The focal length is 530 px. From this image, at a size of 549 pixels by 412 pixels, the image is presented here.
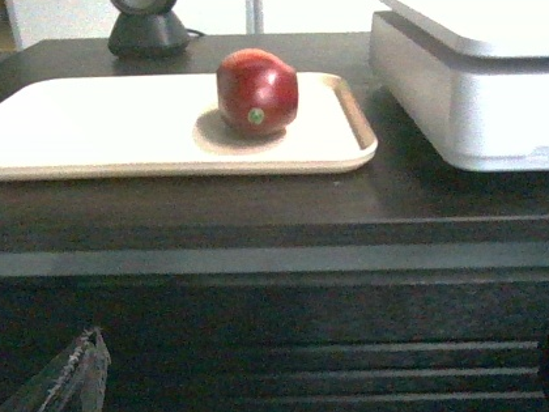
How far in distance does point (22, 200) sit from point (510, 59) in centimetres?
30.0

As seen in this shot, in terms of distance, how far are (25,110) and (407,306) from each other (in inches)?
15.04

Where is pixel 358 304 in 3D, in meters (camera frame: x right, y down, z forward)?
(0.050, 0.059, 0.311)

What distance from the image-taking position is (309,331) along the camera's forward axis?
1.041ft

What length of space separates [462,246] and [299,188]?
10.2 cm

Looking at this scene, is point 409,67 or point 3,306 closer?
point 3,306

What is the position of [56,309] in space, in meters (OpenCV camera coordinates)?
(-0.130, 0.062, 0.309)

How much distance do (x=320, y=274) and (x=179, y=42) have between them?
48.7 centimetres

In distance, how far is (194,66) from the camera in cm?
63.3

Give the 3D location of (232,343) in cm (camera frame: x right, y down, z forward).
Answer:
(-2.6, 8.4, 31.8)

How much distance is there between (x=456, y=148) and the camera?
0.303 meters

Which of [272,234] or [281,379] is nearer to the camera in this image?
[272,234]

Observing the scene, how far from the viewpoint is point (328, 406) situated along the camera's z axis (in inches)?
13.56

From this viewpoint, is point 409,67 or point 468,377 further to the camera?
point 409,67

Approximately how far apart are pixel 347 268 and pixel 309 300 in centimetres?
2.9

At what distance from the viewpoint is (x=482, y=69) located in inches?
11.38

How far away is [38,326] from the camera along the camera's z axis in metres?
0.316

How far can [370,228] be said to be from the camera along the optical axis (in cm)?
29.1

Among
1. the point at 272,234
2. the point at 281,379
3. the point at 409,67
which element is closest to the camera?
the point at 272,234

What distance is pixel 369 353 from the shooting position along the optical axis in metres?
0.326

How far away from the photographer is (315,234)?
0.293m

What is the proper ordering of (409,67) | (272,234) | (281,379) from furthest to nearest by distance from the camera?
(409,67)
(281,379)
(272,234)

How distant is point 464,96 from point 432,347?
0.153 m
